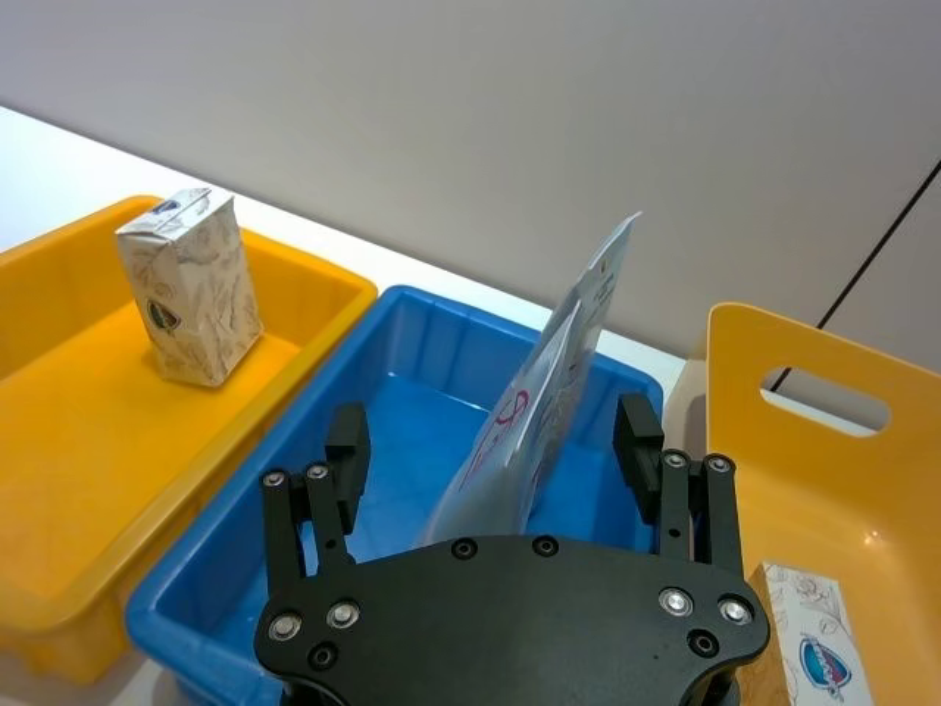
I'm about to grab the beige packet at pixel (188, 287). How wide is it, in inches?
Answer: approximately 2.6 inches
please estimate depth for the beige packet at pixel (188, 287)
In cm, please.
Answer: approximately 29.9 centimeters
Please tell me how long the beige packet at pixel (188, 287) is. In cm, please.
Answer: approximately 10.9 centimeters
